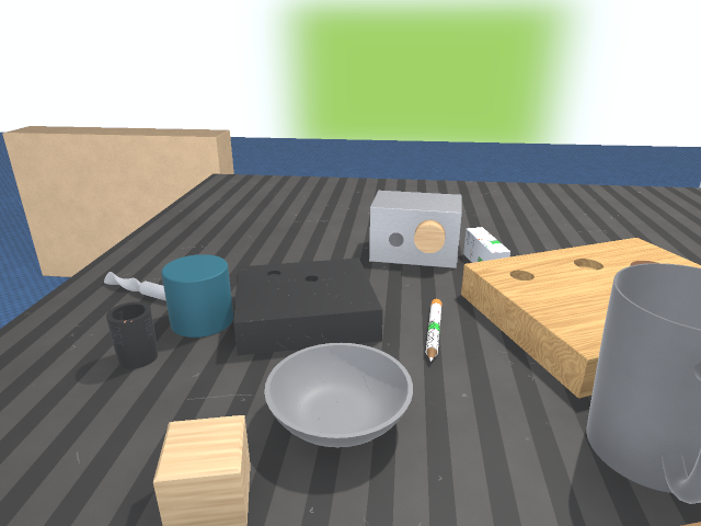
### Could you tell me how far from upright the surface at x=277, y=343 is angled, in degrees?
Approx. 0°.

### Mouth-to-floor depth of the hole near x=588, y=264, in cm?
Approx. 0.7 centimetres.

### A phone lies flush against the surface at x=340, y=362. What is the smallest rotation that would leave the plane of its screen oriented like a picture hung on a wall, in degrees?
Approx. 34°.

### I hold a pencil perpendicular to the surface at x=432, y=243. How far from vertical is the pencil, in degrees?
Approx. 90°.

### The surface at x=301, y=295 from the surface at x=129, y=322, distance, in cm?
Approx. 13.0 centimetres.

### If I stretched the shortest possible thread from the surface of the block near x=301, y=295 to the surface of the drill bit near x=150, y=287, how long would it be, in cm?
Approx. 5.4 centimetres.

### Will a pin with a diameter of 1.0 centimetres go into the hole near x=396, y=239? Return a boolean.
True

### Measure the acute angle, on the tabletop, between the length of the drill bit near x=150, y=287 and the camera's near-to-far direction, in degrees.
Approx. 64°.

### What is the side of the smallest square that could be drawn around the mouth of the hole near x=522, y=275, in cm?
Approx. 2.1 centimetres.

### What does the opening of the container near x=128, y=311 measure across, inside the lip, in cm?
Approx. 2.3 centimetres.

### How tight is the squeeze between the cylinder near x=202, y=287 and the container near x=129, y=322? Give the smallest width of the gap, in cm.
Approx. 2.2 centimetres.

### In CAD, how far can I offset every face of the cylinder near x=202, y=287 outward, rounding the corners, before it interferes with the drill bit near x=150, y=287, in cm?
Approx. 2.0 centimetres.

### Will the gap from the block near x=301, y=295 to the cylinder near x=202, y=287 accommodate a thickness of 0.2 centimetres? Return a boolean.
True

